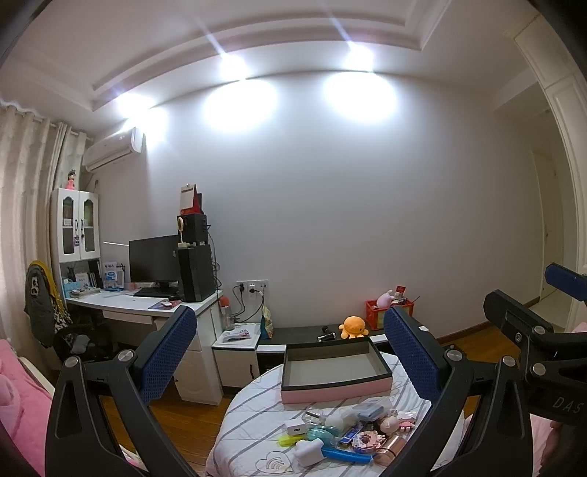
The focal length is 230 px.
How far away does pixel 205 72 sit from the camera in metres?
1.428

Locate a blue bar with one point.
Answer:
[343, 455]

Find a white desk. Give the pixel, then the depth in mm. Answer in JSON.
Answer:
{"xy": [147, 305], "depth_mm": 1255}

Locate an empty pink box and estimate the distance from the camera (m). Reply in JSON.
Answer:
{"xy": [332, 372], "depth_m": 0.563}

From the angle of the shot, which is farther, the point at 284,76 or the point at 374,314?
the point at 284,76

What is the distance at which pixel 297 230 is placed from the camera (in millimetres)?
1623

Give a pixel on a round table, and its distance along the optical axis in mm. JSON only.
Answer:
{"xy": [253, 415], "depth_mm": 405}

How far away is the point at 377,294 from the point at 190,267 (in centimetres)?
135.1

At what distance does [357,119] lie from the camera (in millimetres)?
1572

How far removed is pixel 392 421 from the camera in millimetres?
294

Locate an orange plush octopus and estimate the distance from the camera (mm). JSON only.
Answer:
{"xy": [353, 327], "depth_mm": 1317}

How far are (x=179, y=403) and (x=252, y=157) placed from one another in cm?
191.1

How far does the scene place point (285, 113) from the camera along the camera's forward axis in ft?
5.281

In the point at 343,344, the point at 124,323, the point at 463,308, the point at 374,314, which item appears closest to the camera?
the point at 343,344

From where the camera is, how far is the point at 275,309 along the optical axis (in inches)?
64.83

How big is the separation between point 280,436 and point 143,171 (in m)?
2.171

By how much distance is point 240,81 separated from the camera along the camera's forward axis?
1.630 meters

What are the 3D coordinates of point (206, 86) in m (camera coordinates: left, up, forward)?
(0.762, 1.441, 1.638)

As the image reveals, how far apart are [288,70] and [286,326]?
2.159 m

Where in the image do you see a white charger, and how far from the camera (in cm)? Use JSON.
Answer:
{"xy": [296, 428], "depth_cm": 33.5}

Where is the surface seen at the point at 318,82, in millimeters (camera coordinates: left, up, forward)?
(-262, 1368, 1583)

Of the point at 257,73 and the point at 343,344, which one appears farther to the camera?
the point at 257,73

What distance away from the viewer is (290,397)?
1.455ft
